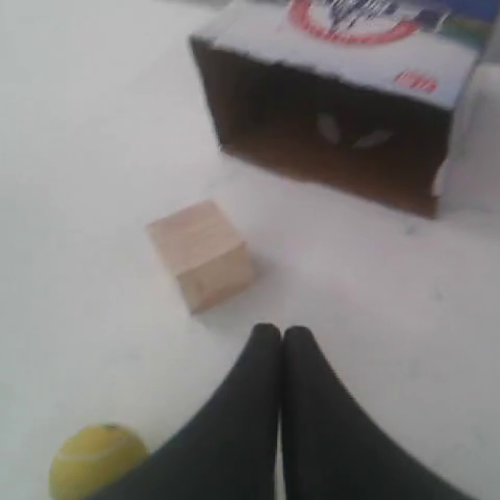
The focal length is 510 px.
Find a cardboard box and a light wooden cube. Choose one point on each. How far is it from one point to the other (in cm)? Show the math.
Cardboard box: pixel (385, 83), depth ≈ 39.7 cm
Light wooden cube: pixel (203, 250), depth ≈ 38.8 cm
Offset in the image plane ≈ 18.9 cm
Depth offset = 39.7 - 38.8 = 0.9 cm
Distance = √(offset in the image plane² + depth offset²) = √(18.9² + 0.9²) = 18.9 cm
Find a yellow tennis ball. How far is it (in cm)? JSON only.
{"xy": [101, 452], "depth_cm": 30.6}
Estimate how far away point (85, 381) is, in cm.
39.0
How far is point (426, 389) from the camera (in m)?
0.38
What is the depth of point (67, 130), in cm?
58.7
